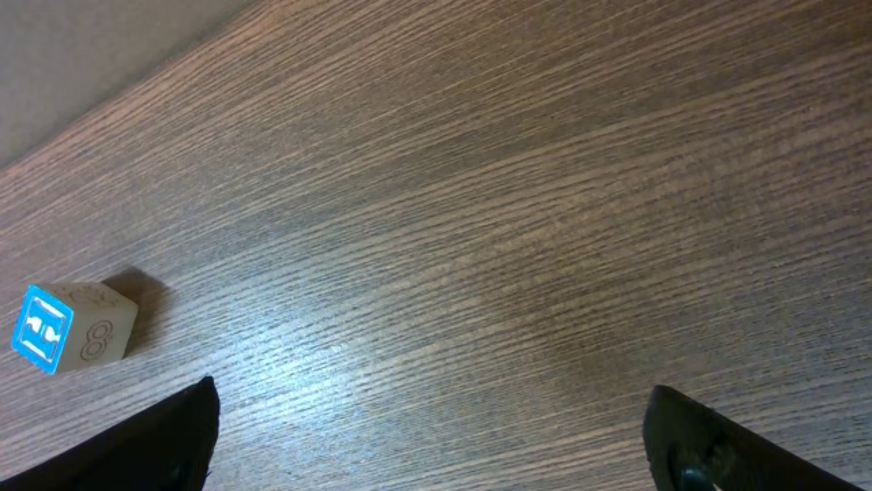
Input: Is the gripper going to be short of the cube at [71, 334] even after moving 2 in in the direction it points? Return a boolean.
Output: True
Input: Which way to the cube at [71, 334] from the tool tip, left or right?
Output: left
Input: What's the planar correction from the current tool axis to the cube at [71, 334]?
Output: Left: 5.7 in, down: 1.4 in
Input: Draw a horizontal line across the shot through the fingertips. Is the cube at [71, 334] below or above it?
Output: Above
